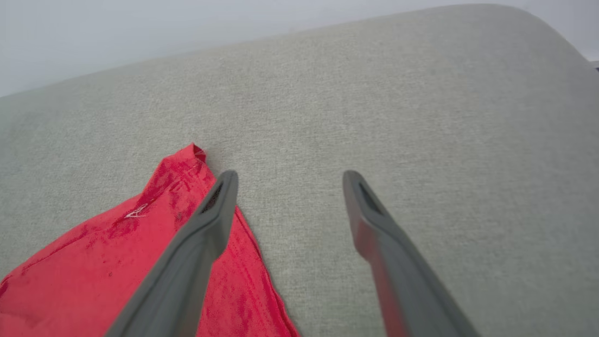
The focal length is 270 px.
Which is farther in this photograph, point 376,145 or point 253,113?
point 253,113

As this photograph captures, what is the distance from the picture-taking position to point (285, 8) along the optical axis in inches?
19.94

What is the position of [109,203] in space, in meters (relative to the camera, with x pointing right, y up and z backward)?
(-0.180, -0.033, -0.241)

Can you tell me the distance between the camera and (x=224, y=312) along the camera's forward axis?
0.588 ft

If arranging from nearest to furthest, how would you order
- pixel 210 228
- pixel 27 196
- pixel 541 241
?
pixel 210 228 < pixel 541 241 < pixel 27 196

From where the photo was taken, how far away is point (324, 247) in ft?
0.64

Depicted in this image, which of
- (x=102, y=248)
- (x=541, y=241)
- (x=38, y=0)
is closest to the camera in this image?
(x=541, y=241)

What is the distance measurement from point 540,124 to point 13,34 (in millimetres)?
927

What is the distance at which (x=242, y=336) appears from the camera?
171 mm

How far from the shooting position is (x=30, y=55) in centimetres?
56.8

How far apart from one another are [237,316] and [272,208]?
0.08 metres

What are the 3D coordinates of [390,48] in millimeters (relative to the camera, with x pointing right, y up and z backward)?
(105, 140, -309)

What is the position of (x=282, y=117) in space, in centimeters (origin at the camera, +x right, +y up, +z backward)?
(-1.7, 5.2, -26.6)

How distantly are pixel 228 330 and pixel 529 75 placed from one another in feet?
1.13

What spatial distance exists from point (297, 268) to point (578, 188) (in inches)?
8.32

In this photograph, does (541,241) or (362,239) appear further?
(541,241)

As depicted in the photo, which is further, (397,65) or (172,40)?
(172,40)

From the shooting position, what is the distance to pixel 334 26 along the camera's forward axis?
0.39 meters

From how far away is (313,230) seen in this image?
0.657 ft

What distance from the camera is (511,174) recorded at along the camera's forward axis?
204mm

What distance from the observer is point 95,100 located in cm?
35.3

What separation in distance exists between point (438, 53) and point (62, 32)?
0.73 metres

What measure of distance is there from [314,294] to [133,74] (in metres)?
0.40
